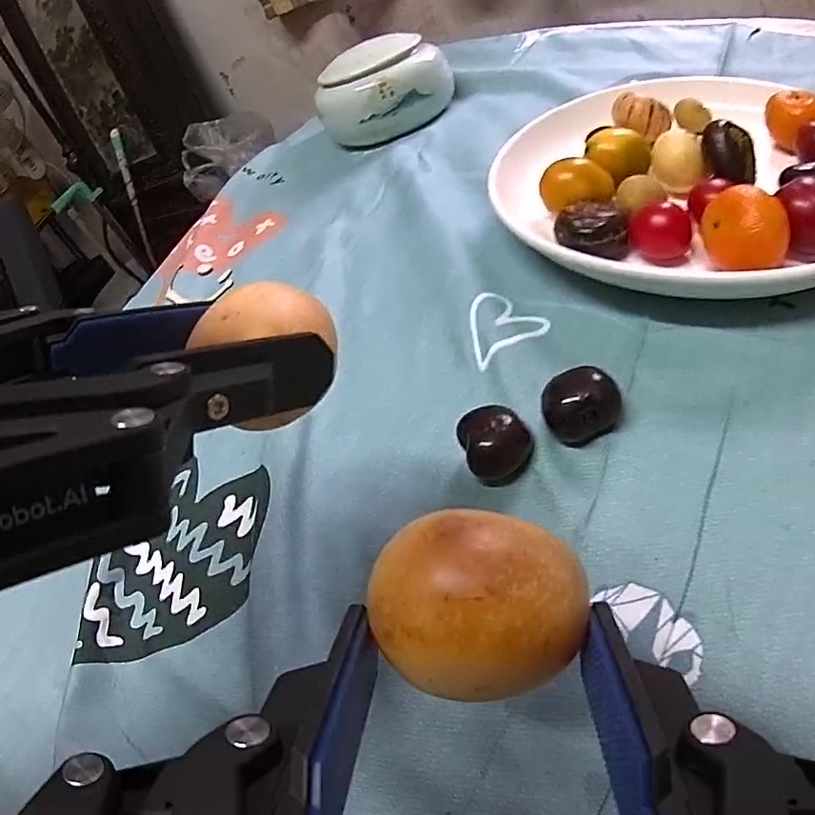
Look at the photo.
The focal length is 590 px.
[request] Wider than 3 cm? I mean the oval yellow-orange fruit seen at (477,599). Yes or no?
[reply] Yes
[request] Compute the depth of the oval yellow-orange fruit seen at (477,599) in camera coordinates. (Unit: centimeters)
[reply] 9.9
